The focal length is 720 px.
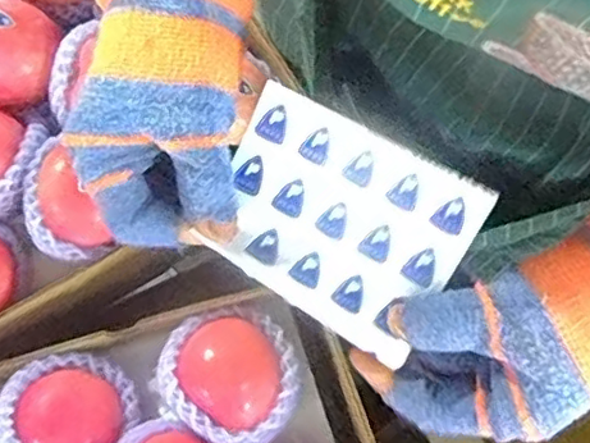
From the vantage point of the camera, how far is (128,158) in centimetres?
28.0

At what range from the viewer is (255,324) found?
52.7cm

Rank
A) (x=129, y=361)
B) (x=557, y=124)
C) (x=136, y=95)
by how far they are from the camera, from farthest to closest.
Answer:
(x=129, y=361) > (x=557, y=124) > (x=136, y=95)

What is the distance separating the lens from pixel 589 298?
0.264 metres

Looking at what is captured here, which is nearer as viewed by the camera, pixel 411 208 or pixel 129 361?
pixel 411 208

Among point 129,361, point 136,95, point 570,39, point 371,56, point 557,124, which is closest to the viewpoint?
point 570,39

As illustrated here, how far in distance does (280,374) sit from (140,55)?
29.3 cm

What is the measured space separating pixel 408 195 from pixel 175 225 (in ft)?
0.310

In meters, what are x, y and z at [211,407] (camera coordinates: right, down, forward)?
(-0.057, 0.127, 0.489)

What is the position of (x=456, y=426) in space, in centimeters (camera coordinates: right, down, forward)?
(6.4, 8.2, 28.9)

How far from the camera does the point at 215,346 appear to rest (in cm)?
50.8

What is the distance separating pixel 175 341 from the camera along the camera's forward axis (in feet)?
1.667

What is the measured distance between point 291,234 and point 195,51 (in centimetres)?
8.4

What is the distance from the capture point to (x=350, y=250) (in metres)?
0.298

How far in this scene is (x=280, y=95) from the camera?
11.47 inches

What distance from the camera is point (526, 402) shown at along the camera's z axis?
0.273m

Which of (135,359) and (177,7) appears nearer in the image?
(177,7)

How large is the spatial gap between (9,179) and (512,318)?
39.4 centimetres

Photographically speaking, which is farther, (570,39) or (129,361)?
(129,361)

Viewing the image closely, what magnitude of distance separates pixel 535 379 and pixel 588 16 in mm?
133

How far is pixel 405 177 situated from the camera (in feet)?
0.947

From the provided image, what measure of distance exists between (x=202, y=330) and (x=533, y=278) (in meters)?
0.292

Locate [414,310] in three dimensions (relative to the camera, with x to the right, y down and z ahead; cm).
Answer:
(4.6, 3.4, 28.0)
